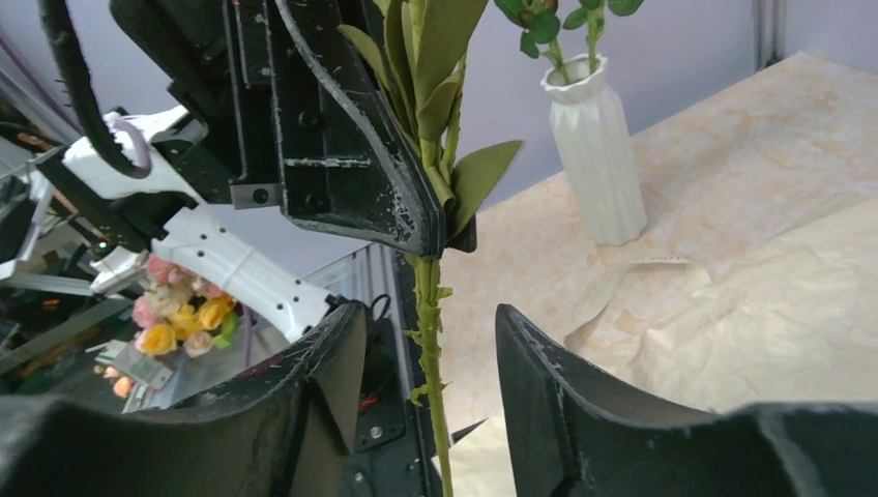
Query: Want the vase closer to the image centre? Push it from which side, right or left?
Result: Right.
Query: A hand reaching in from which edge of the photo is less likely to knock the vase, right or left?
Result: Left.
